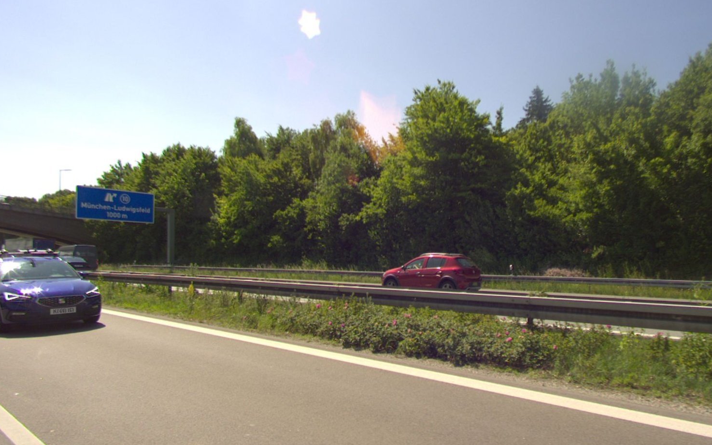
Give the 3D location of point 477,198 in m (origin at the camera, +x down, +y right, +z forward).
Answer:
(-1.62, 8.45, 33.08)

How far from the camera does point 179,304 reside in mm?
13394

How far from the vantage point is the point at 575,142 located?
32898 millimetres

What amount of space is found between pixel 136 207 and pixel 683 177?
51.5m

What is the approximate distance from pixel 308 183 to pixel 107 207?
2142cm

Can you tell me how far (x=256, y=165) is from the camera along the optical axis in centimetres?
5608

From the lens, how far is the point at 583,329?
724 cm

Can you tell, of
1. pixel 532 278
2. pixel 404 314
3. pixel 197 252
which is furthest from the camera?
pixel 197 252

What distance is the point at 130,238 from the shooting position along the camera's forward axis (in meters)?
70.6

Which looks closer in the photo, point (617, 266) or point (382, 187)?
point (617, 266)

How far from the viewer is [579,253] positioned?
28126mm

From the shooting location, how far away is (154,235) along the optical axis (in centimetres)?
6774

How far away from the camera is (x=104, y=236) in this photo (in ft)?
249

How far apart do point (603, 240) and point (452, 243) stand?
1034 cm

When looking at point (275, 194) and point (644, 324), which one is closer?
point (644, 324)

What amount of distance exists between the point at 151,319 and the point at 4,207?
66.1 meters

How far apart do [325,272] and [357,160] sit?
1508 centimetres

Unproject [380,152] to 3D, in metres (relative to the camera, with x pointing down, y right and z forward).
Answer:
(-6.75, 2.53, 48.63)

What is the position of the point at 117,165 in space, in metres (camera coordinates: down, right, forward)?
(-8.58, -37.16, 78.17)

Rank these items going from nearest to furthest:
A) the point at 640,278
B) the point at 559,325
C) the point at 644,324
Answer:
the point at 644,324 < the point at 559,325 < the point at 640,278

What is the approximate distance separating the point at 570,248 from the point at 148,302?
24083mm

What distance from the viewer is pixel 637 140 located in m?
25.6

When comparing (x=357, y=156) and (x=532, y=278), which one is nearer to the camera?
(x=532, y=278)
